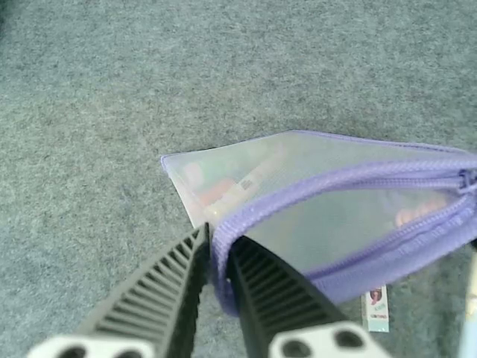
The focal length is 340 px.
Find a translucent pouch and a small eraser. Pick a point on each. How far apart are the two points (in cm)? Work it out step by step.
Translucent pouch: at (356, 212), depth ≈ 26.8 cm
Small eraser: at (373, 300), depth ≈ 26.5 cm
Difference in the image plane ≈ 7.0 cm
Depth difference = 26.8 - 26.5 = 0.3 cm
Distance = sqrt(difference in the image plane^2 + depth difference^2) = sqrt(7.0^2 + 0.3^2) = 7.0 cm
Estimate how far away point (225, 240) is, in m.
0.111
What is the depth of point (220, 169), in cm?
30.0
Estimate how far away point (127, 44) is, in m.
0.357
